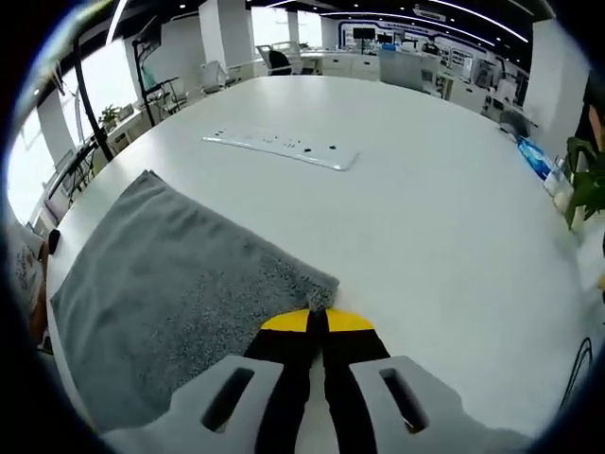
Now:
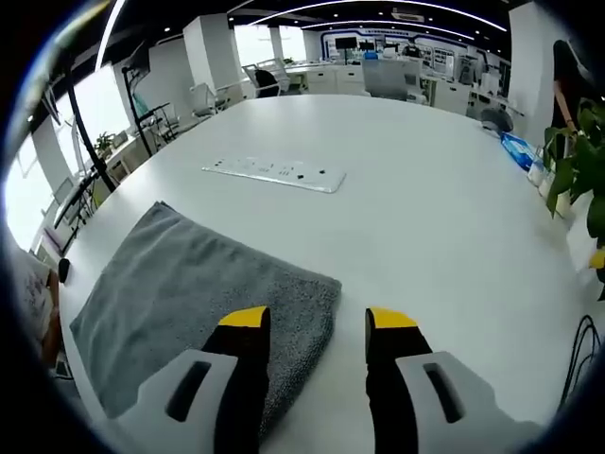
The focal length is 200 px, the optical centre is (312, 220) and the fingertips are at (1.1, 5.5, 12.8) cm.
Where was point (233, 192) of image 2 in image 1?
[228, 162]
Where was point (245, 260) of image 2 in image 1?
[226, 238]
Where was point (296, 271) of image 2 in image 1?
[286, 260]
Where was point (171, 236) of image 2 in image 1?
[153, 207]
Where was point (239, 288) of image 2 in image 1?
[215, 271]
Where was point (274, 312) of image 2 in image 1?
[255, 305]
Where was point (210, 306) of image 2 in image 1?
[181, 290]
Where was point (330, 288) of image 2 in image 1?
[323, 288]
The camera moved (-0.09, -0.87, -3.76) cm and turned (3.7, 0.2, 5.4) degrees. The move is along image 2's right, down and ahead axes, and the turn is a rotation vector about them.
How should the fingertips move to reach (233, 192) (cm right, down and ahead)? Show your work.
Match in image 1: (228, 162)
Lens distortion: too large to triangulate
Depth ≈ 29.1 cm
Right of the camera ≈ -12.4 cm
Down from the camera ≈ -4.3 cm
From the fingertips = (right, down, depth) - fingertips = (-12.4, -4.3, 29.1) - (1.1, 5.5, 12.8) = (-13.5, -9.8, 16.3) cm
Between the fingers? no
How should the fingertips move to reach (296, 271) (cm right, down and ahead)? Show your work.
Match in image 1: (286, 260)
Lens distortion: small
Without the rotation = (286, 260) rotated by (-3.7, -0.2, -5.4) degrees = (289, 276)
Parallax in x = 289 - 296 = -7 px, too small to triangulate
Depth ≈ 18.5 cm
Right of the camera ≈ -1.6 cm
Down from the camera ≈ 4.9 cm
From the fingertips = (right, down, depth) - fingertips = (-1.6, 4.9, 18.5) - (1.1, 5.5, 12.8) = (-2.7, -0.6, 5.7) cm
Between the fingers? no
